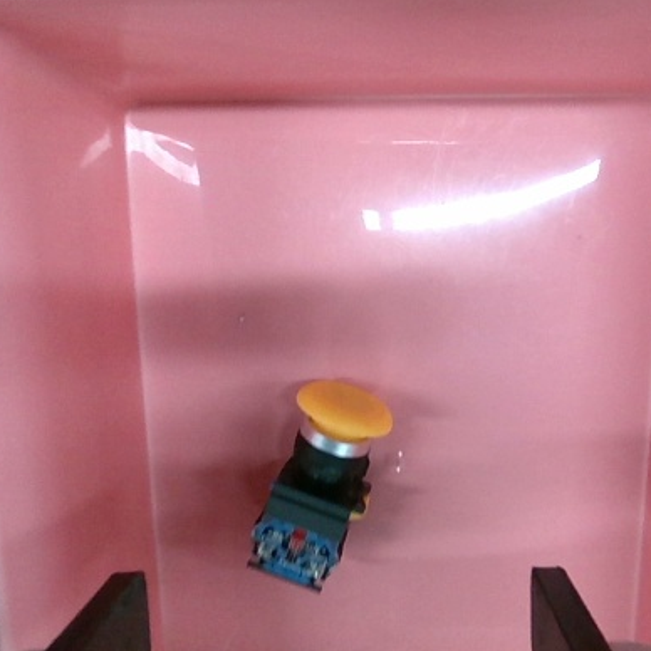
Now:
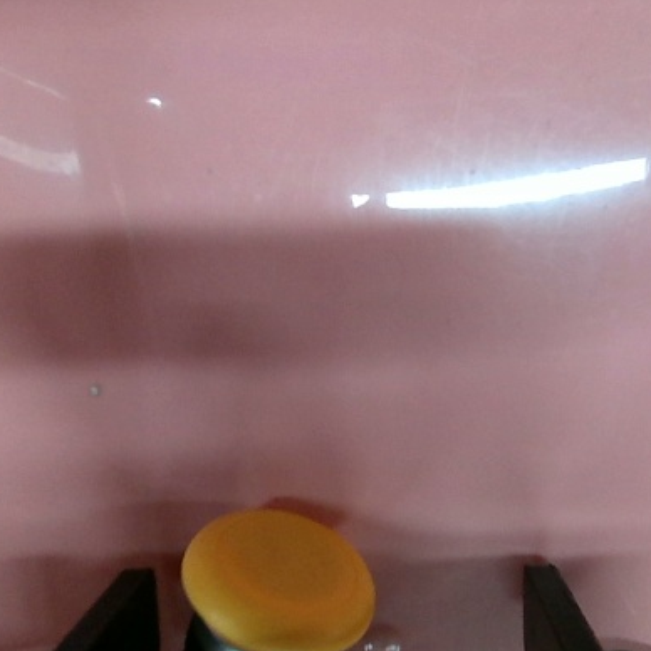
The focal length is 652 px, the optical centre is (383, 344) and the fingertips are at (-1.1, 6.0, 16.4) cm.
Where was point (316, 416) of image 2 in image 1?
[361, 334]
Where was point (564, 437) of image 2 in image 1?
[492, 344]
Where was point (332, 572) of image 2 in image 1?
[371, 404]
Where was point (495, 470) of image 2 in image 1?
[455, 363]
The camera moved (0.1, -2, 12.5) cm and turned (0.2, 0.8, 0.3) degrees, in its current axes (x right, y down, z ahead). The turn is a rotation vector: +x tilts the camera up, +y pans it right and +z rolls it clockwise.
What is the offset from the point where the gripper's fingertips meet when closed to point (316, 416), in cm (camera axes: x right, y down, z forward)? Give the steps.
In image 1: (361, 334)
Lens distortion: small
Without the rotation = (361, 334) rotated by (-0.2, -0.8, -0.3) degrees = (352, 336)
Disparity in y = 336 - 416 = -80 px
Pixels from centre = 336 - 344 = -8 px
Depth = (focal length × move down - pixels from centre × move ahead) / disparity = (652 × (-2) - (-8) × 12.5) / (-80) = (-1304 - (-100)) / (-80) = -1204 / (-80) = 15.1 cm
Right of the camera = (x - centre x) × depth / focal length = (316 - 383) × 15.1 / 652 = -1.6 cm
Down from the camera = (y - centre y) × depth / focal length = (416 - 344) × 15.1 / 652 = 1.7 cm
Offset = (right, down, depth) - fingertips = (-1.6, 1.7, 15.1) - (-1.1, 6.0, 16.4) = (-0.5, -4.3, -1.3) cm
If I closed now, would that point be between the fingertips? no
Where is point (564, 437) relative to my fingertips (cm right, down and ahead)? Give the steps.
In image 1: (492, 344)
Lens distortion: small
Without the rotation = (492, 344) rotated by (-0.2, -0.8, -0.3) degrees = (483, 346)
Disparity in y = 346 - 437 = -91 px
Pixels from centre = 346 - 344 = 2 px
Depth = (focal length × move down - pixels from centre × move ahead) / disparity = (652 × (-2) - 2 × 12.5) / (-91) = (-1304 - 25) / (-91) = -1329 / (-91) = 14.6 cm
Right of the camera = (x - centre x) × depth / focal length = (564 - 383) × 14.6 / 652 = 4.1 cm
Down from the camera = (y - centre y) × depth / focal length = (437 - 344) × 14.6 / 652 = 2.1 cm
Offset = (right, down, depth) - fingertips = (4.1, 2.1, 14.6) - (-1.1, 6.0, 16.4) = (5.2, -3.9, -1.8) cm
If I closed now, would that point be between the fingertips? no
